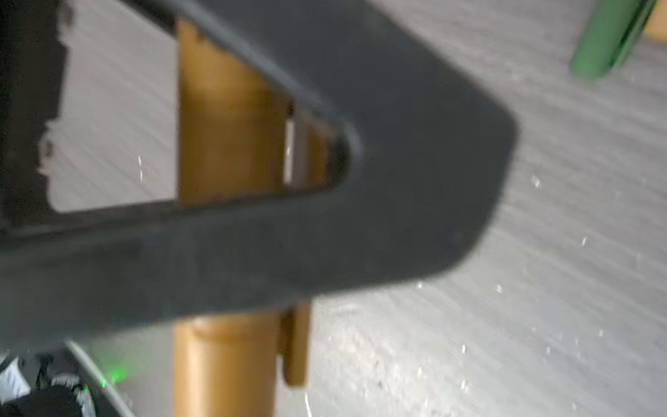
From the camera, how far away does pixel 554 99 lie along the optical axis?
24.3cm

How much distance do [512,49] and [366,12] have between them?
0.739 feet

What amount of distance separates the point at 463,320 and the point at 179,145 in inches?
9.30

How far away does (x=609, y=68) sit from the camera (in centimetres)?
23.0

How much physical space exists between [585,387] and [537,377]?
0.060 ft

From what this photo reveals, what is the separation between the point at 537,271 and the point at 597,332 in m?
0.032

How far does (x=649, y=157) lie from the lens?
231mm

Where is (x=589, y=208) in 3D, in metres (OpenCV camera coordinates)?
(0.106, 0.001, 0.240)

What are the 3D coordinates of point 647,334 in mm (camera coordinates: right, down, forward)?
(125, 50, 233)

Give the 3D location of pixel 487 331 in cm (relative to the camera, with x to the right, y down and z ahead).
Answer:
(7.1, 5.7, 25.8)

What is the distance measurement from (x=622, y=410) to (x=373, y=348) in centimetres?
10.9

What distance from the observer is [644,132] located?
23.1 centimetres

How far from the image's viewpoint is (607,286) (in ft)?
0.781

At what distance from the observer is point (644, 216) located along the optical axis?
0.232 m

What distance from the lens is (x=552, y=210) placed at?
9.66 inches

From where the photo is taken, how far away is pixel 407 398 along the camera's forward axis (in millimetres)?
276

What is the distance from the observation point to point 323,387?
29.7 cm
